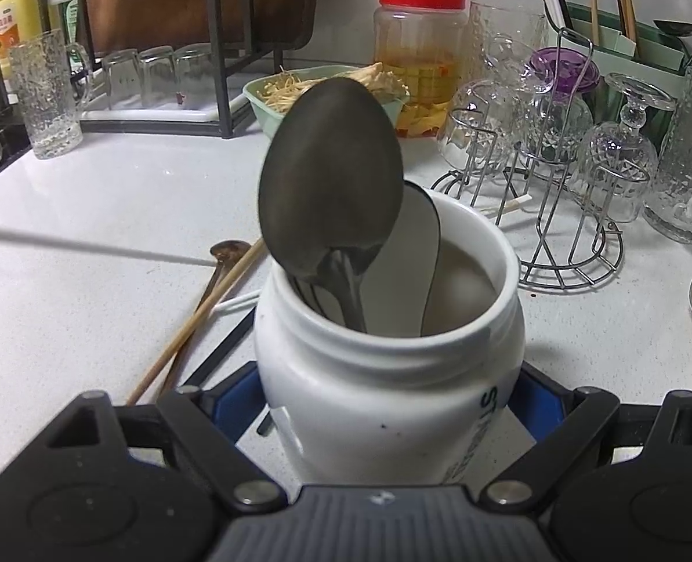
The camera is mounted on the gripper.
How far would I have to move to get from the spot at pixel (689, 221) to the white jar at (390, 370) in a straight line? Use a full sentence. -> The actual distance between the spot at pixel (689, 221) and the white jar at (390, 370) is close to 14.5in.
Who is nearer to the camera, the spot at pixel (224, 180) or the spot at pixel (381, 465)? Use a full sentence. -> Comparing the spot at pixel (224, 180) and the spot at pixel (381, 465), the smaller distance from the camera belongs to the spot at pixel (381, 465).
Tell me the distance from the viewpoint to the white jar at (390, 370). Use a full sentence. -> The white jar at (390, 370) is at a depth of 3.3in.
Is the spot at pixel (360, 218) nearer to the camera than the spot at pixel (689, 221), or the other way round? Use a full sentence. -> Of the spot at pixel (689, 221) and the spot at pixel (360, 218), the one in front from the camera's view is the spot at pixel (360, 218).
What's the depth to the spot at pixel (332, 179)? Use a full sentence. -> In camera coordinates, the spot at pixel (332, 179) has a depth of 3.2in.
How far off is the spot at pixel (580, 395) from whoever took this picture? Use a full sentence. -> The z-distance from the camera to the spot at pixel (580, 395) is 3.4in.
